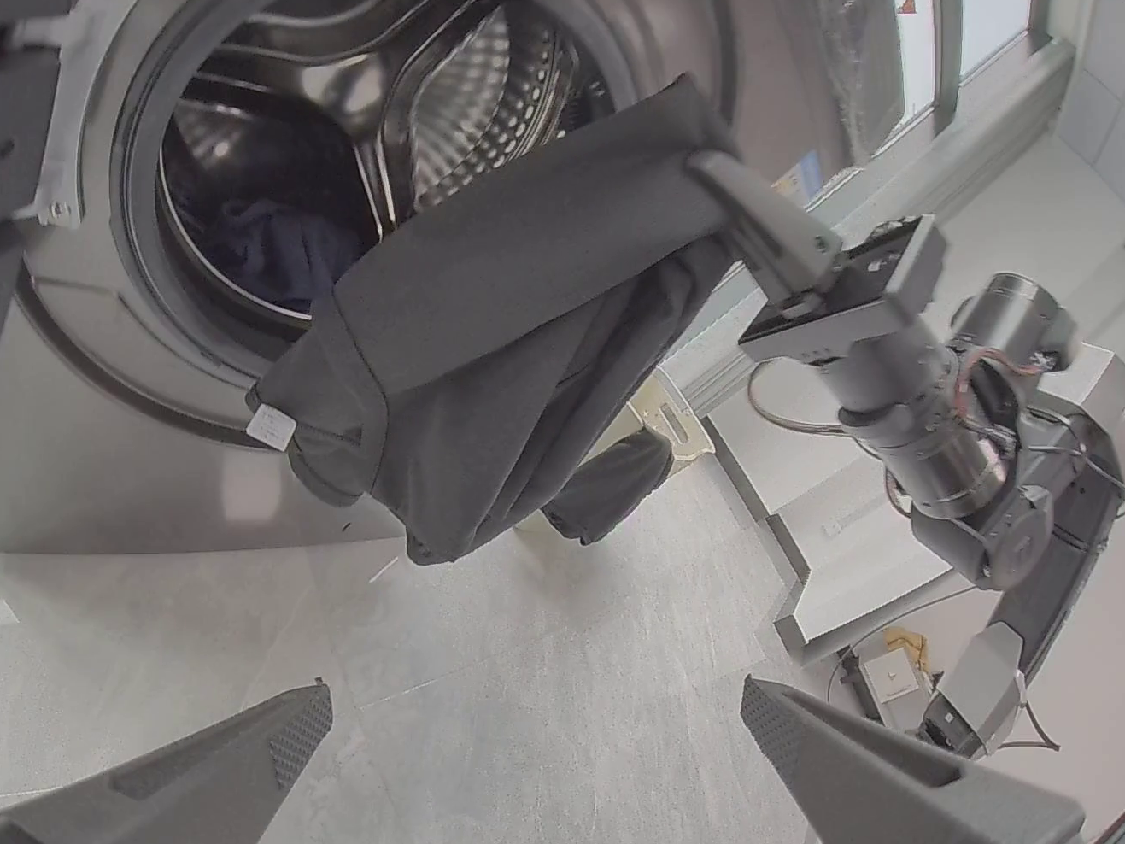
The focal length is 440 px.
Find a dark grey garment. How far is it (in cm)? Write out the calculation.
Position in the image: (473, 355)
Edge pixels: (418, 215), (630, 396)
Size in the image = √((630 - 418)² + (396 - 215)²) = 279 px
Actual size ≈ 11.9 cm
Depth = focal length · actual size / size in the image = 440 · 11.9 / 279 = 18.8 cm
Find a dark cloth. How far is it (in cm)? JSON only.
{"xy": [285, 255], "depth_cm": 34.1}
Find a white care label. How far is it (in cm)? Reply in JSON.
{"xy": [274, 428], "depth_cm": 20.7}
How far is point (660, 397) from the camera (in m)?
1.043
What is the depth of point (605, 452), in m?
0.723
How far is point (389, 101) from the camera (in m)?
0.368
